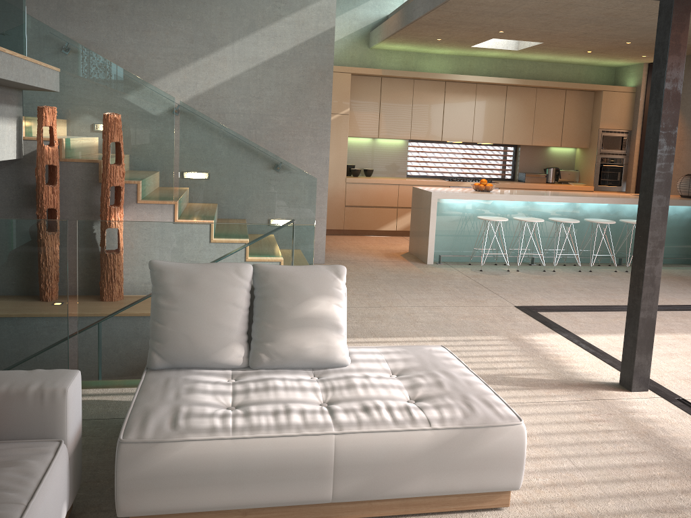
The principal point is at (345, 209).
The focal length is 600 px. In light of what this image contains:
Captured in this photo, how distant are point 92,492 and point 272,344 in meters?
0.95

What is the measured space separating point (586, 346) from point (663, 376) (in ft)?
1.96

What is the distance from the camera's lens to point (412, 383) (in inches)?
108

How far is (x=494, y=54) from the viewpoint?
9.61m

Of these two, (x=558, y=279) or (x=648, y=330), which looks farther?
(x=558, y=279)

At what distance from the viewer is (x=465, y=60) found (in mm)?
9896

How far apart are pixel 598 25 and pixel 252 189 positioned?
454 cm

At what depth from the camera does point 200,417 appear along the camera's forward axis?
2291mm

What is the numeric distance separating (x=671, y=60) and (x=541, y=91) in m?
6.49

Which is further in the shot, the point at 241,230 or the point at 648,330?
the point at 648,330

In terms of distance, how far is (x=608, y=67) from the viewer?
10.4 metres

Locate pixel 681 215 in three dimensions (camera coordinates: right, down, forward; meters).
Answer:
(4.59, 0.09, 8.15)

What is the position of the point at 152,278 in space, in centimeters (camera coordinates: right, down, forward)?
(-91, 32, 279)

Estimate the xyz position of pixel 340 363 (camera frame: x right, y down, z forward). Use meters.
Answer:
(-0.02, 0.75, 2.88)

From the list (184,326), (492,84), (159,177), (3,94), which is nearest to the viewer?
(184,326)

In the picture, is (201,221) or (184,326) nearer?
(184,326)

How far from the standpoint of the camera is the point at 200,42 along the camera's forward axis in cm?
658

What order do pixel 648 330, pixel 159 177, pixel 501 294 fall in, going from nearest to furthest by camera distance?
pixel 648 330, pixel 159 177, pixel 501 294

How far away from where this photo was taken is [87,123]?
5228 millimetres

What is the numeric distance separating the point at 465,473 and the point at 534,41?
278 inches

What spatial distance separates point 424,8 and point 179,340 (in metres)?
5.27

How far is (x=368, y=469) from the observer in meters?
2.28

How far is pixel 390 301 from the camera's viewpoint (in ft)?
18.4
